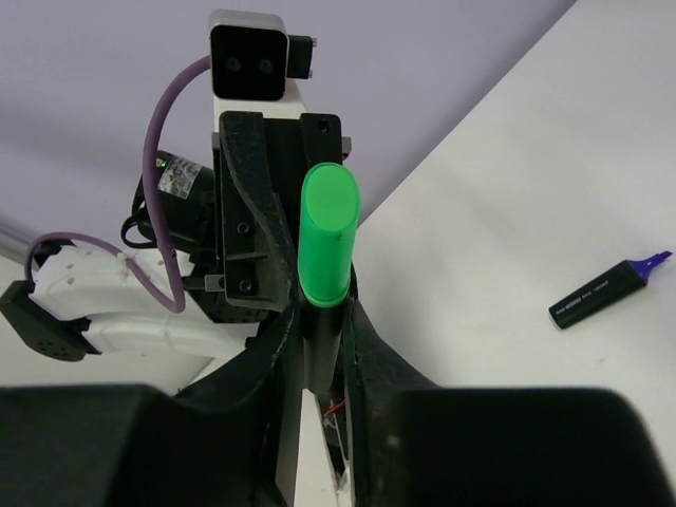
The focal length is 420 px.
Work out how far the point at <419, 166> is from the point at <289, 183>. Measure in inches.
=> 19.3 in
i need the depth for the point at <289, 183>
Measure in inches.
=> 8.1 in
The point at <599, 289> or the point at <419, 166>: which one is farther away from the camera?
=> The point at <419, 166>
Please give distance of the point at <409, 193> from the point at <241, 318>. Measure in inches.
=> 14.7 in
